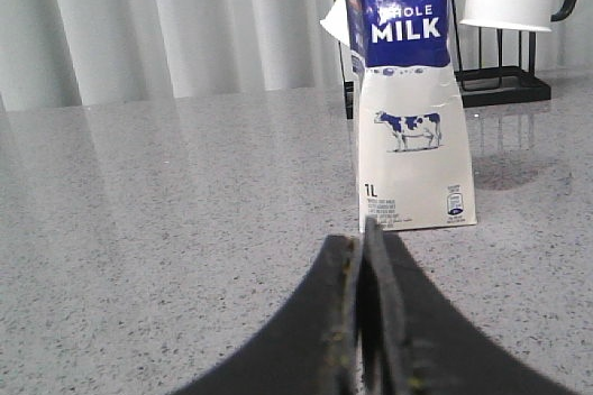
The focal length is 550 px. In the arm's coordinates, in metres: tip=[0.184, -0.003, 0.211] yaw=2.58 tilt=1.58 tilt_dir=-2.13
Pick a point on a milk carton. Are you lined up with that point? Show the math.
Milk carton: at (407, 69)
Spot straight below the gripper: below the picture
Gap right in the picture ≈ 0.029 m
Gap up in the picture ≈ 0.203 m
Picture right, in the arm's axes = (cos(yaw), sin(yaw)) = (cos(2.58), sin(2.58)) = (-0.846, 0.533)
Picture up, in the arm's axes = (-sin(yaw), cos(yaw)) = (-0.533, -0.846)
Move = gap right × picture right + gap up × picture up = 0.029 × (-0.846, 0.533) + 0.203 × (-0.533, -0.846) = (-0.133, -0.156) m
New position = tip + move = (0.184, -0.003) + (-0.133, -0.156) = (0.051, -0.159) m
Distance to move = √((-0.133)² + (-0.156)²) = 0.205 m
Lined up (within 0.02 m)? 0.205 ≥ 0.02, so no
